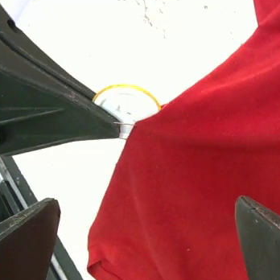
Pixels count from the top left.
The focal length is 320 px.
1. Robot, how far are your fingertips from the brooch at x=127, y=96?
2.6 inches.
